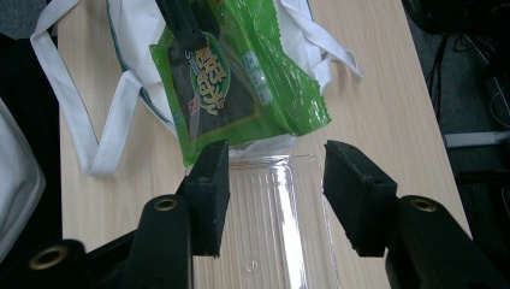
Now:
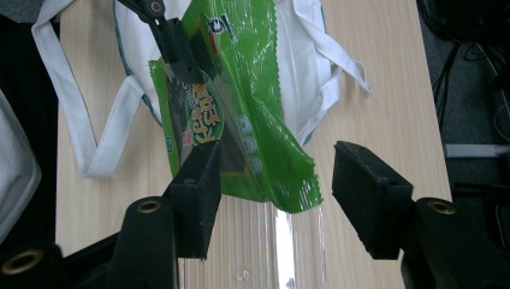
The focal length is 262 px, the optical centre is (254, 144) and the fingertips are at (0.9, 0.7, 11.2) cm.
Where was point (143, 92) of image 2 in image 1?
[141, 85]
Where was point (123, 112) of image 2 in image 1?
[122, 107]
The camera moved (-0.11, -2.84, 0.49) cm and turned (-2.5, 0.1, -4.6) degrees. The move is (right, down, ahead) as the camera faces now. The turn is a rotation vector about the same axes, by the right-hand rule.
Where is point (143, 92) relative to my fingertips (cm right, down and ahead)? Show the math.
In image 1: (141, 85)
Lens distortion: small
Corrected for the turn = (141, 85) rotated by (2.5, -0.1, 4.6) degrees = (145, 64)
Disparity in y = 64 - 92 = -28 px
Pixels from centre = 64 - 144 = -80 px
Depth = (focal length * move down - pixels from centre * move ahead) / disparity = (262 * (-2.84) - (-80) * 0.49) / (-28) = (-744.08 - (-39.2)) / (-28) = -704.88 / (-28) = 25.2 cm
Right of the camera = (x - centre x) * depth / focal length = (143 - 254) * 25.2 / 262 = -10.7 cm
Down from the camera = (y - centre y) * depth / focal length = (92 - 144) * 25.2 / 262 = -5.0 cm
From the fingertips = (right, down, depth) - fingertips = (-10.7, -5.0, 25.2) - (0.9, 0.7, 11.2) = (-11.6, -5.7, 14.0) cm
Between the fingers? no
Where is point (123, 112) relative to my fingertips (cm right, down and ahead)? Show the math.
In image 1: (122, 107)
Lens distortion: small
Corrected for the turn = (122, 107) rotated by (2.5, -0.1, 4.6) degrees = (124, 85)
Disparity in y = 85 - 112 = -27 px
Pixels from centre = 85 - 144 = -59 px
Depth = (focal length * move down - pixels from centre * move ahead) / disparity = (262 * (-2.84) - (-59) * 0.49) / (-27) = (-744.08 - (-28.91)) / (-27) = -715.17 / (-27) = 26.5 cm
Right of the camera = (x - centre x) * depth / focal length = (123 - 254) * 26.5 / 262 = -13.2 cm
Down from the camera = (y - centre y) * depth / focal length = (112 - 144) * 26.5 / 262 = -3.2 cm
From the fingertips = (right, down, depth) - fingertips = (-13.2, -3.2, 26.5) - (0.9, 0.7, 11.2) = (-14.1, -3.9, 15.3) cm
Between the fingers? no
